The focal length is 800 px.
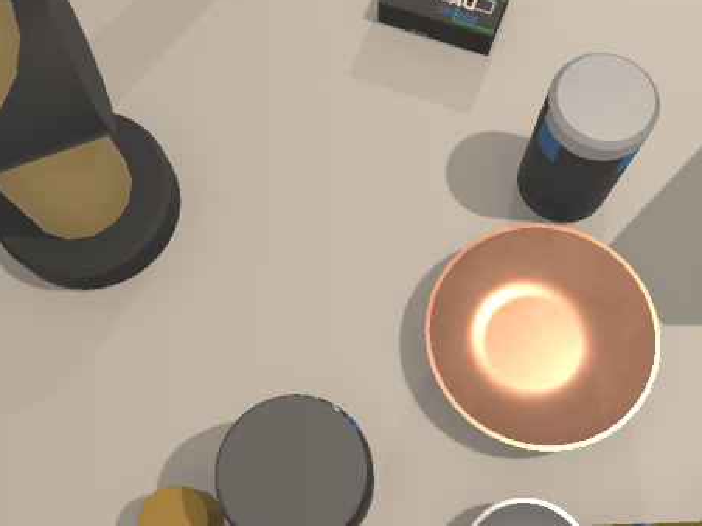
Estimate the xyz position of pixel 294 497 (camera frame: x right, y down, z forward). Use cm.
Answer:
(-3.0, 12.3, 41.5)

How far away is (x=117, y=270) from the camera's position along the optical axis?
551mm

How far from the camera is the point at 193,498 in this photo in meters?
0.473

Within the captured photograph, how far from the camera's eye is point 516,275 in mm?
558

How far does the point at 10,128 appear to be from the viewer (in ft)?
1.308

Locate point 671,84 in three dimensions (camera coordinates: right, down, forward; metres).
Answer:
(0.246, -0.137, 0.612)

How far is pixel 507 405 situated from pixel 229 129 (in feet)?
0.953

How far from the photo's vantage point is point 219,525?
50.3cm

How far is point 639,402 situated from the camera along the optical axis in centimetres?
49.9

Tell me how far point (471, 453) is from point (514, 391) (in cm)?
5.1

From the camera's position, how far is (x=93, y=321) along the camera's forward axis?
56.6 cm

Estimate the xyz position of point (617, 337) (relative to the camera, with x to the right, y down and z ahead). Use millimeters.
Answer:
(181, 51, 536)

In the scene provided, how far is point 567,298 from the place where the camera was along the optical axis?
55.5 centimetres

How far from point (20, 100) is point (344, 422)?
0.752ft

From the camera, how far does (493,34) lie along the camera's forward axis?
0.602 meters
